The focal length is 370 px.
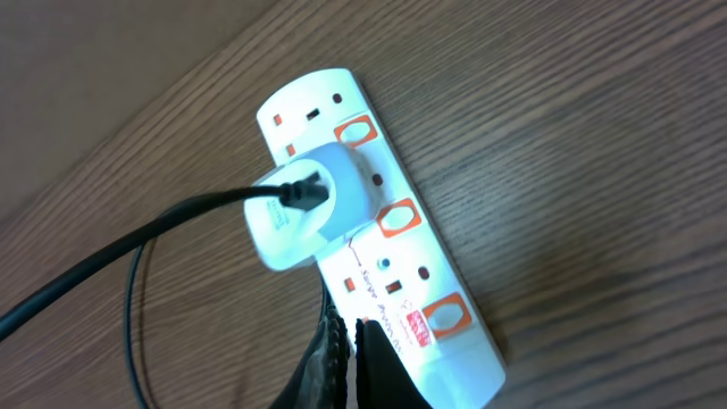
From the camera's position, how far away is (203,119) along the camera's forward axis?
11.12 inches

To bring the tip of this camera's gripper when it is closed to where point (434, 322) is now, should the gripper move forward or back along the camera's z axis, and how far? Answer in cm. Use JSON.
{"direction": "forward", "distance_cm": 8.9}

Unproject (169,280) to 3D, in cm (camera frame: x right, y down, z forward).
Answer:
(-14.6, 5.9, 28.2)

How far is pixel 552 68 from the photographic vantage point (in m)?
0.197

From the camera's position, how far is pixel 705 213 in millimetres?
168

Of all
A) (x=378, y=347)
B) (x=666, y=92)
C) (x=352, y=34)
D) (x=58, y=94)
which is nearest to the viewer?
(x=378, y=347)

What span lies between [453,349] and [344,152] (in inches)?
4.30

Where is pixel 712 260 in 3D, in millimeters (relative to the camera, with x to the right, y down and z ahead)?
(160, 26, 166)

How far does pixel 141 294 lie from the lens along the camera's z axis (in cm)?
29.1

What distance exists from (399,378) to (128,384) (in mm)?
313

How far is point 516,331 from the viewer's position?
19.1 centimetres

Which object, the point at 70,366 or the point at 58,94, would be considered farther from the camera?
the point at 70,366

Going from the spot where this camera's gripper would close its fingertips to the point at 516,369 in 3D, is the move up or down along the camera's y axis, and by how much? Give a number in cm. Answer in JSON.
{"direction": "down", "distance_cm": 5.2}

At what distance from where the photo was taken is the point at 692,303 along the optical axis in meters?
0.167

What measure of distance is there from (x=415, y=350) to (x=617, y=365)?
9.6cm

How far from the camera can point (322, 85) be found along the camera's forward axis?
0.711ft

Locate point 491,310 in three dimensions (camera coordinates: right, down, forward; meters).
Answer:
(0.070, 0.058, 0.196)

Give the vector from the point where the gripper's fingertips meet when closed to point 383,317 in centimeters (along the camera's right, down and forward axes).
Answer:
(1.2, 2.5, 9.8)

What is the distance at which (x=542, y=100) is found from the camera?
0.647ft

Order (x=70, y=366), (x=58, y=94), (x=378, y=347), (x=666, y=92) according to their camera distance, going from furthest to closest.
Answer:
(x=70, y=366), (x=58, y=94), (x=666, y=92), (x=378, y=347)

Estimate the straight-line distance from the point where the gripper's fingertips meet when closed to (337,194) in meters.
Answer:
0.085

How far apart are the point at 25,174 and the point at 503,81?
0.396 m

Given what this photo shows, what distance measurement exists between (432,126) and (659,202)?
0.387 feet

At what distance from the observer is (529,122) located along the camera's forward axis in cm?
19.8

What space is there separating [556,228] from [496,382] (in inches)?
3.22

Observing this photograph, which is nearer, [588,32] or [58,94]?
[588,32]

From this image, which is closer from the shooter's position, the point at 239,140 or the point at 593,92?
the point at 593,92
